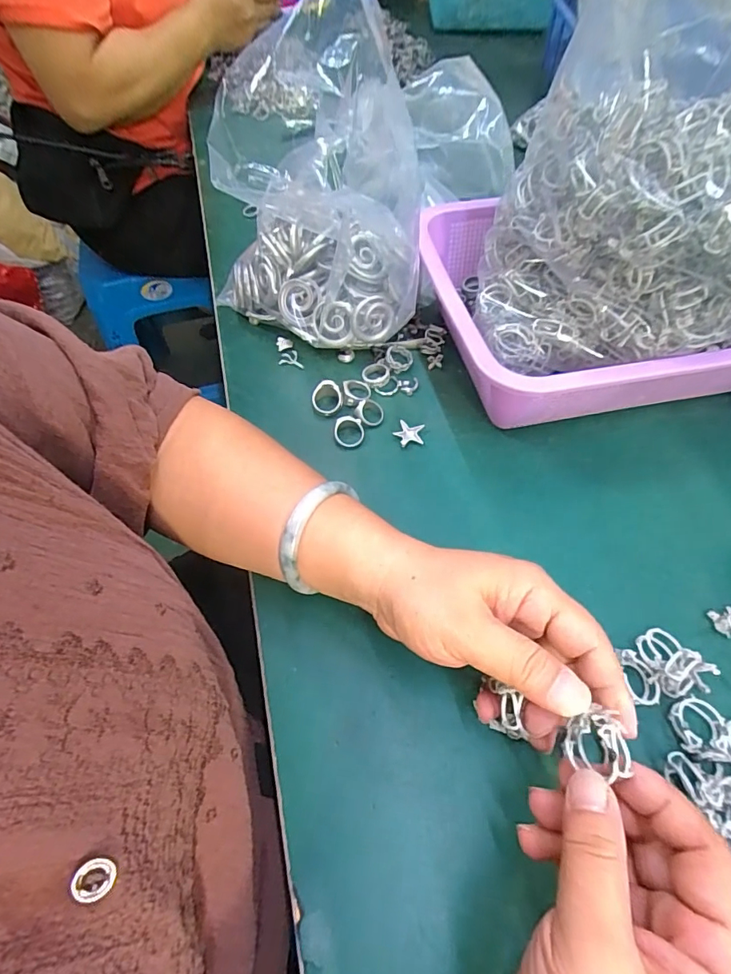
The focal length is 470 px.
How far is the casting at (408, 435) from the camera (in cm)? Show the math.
Edge pixels: (393, 431), (422, 431)
Actual size ≈ 2.2 cm
Apparent size = 422 - 393 = 29 px
Depth = focal length · actual size / apparent size = 470 · 2.2 / 29 = 35.7 cm
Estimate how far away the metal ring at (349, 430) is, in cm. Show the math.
Edge pixels: (349, 415), (349, 449)
Actual size ≈ 2.7 cm
Apparent size = 449 - 415 = 34 px
Depth = focal length · actual size / apparent size = 470 · 2.7 / 34 = 37.3 cm
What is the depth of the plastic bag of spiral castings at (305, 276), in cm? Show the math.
Edge pixels: (245, 249), (412, 317)
Actual size ≈ 15.1 cm
Apparent size = √((412 - 245)² + (317 - 249)²) = 180 px
Depth = focal length · actual size / apparent size = 470 · 15.1 / 180 = 39.4 cm
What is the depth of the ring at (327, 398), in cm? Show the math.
Edge pixels: (327, 379), (327, 417)
Actual size ≈ 3.0 cm
Apparent size = 417 - 379 = 38 px
Depth = focal length · actual size / apparent size = 470 · 3.0 / 38 = 37.1 cm
